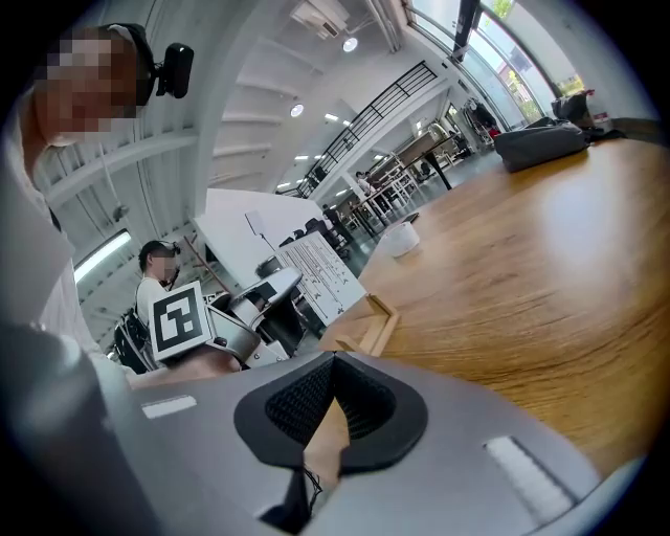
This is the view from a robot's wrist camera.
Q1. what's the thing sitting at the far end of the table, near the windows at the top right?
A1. it looks like a soft dark grey bag or case.

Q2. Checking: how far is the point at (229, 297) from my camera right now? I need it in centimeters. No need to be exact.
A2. 14 cm

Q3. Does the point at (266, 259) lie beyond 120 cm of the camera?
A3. Yes

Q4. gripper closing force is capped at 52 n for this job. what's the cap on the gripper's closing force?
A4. the closing force is capped at 52 n.

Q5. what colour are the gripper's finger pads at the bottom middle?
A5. black

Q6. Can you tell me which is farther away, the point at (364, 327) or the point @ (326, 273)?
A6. The point at (364, 327)

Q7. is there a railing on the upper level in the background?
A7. yes, there's a dark railing along the upper level.

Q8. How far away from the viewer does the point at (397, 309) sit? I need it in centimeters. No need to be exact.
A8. 28 cm

